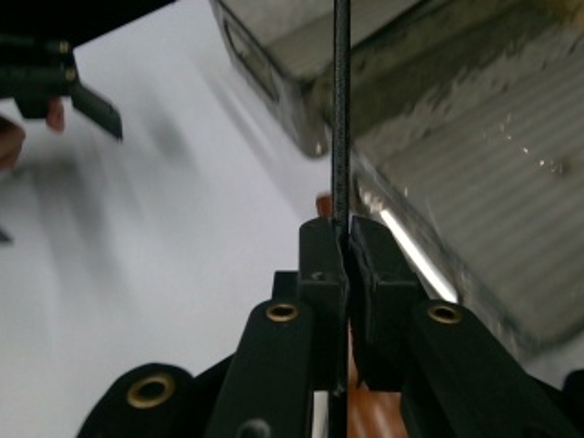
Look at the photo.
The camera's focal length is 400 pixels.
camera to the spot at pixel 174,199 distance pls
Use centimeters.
30
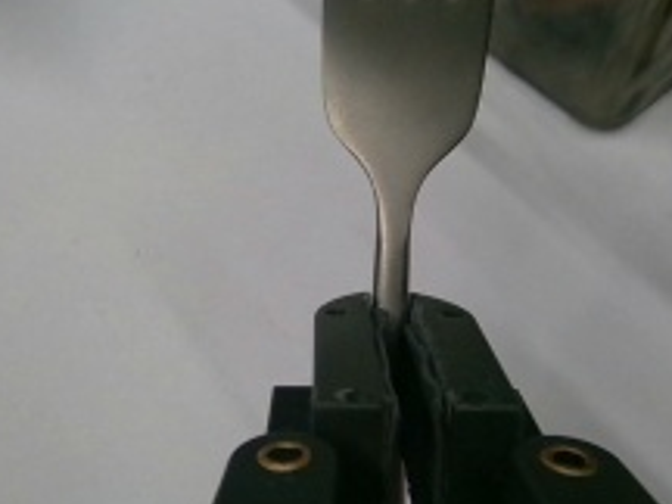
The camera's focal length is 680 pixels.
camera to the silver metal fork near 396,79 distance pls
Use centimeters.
10
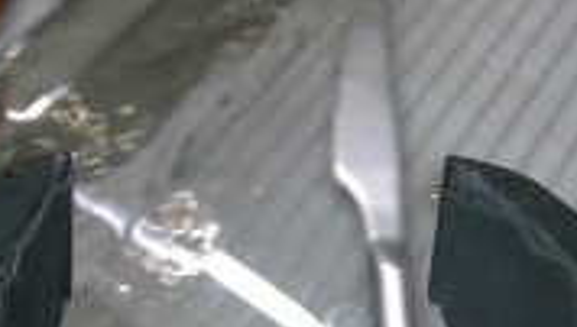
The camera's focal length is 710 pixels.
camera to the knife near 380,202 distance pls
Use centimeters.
23
